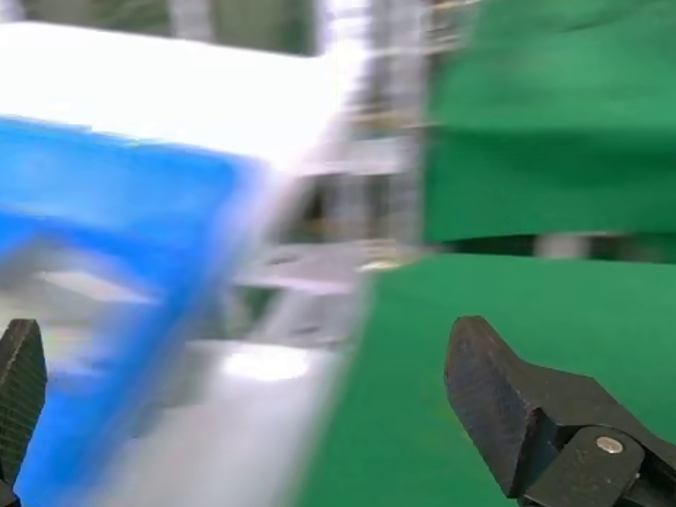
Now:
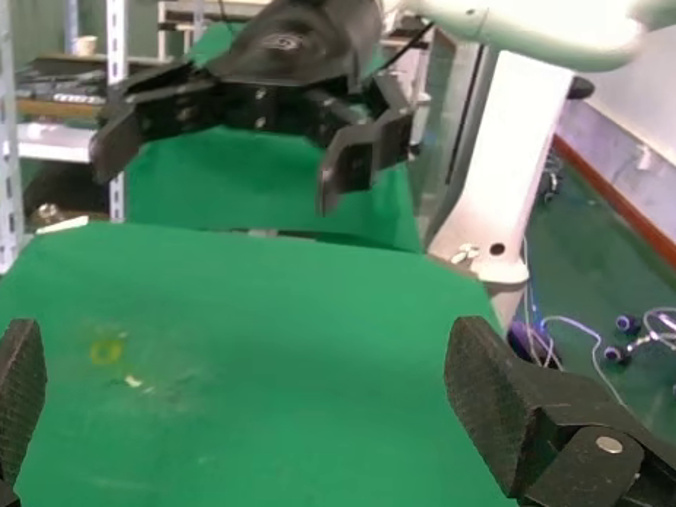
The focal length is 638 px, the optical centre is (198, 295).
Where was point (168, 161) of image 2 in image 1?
[464, 160]
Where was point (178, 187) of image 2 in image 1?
[477, 193]
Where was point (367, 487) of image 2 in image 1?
out of view
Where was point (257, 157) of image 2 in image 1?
[574, 154]
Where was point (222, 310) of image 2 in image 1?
[627, 366]
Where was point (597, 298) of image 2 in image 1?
out of view
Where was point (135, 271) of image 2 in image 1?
[506, 316]
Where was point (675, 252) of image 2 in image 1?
out of view
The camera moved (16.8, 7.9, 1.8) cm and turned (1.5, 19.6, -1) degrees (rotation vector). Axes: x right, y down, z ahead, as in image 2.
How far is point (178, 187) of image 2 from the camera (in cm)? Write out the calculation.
Match in image 1: (477, 193)
Lens distortion: small
Without the rotation = (477, 193) rotated by (-1.5, -19.6, 1) degrees = (244, 220)
Disparity in x = 244 − 178 = 66 px
Pixels from centre = 244 − 198 = 46 px
Depth = (focal length × move right − pixels from centre × move ahead) / disparity = (638 × 16.8 − 46 × 1.8) / 66 = (10718.4 − 82.8) / 66 = 10635.6 / 66 = 161.1 cm
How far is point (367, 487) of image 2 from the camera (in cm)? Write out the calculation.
Match in image 1: out of view, so can't triangulate
Estimated depth ≈ 53.2 cm
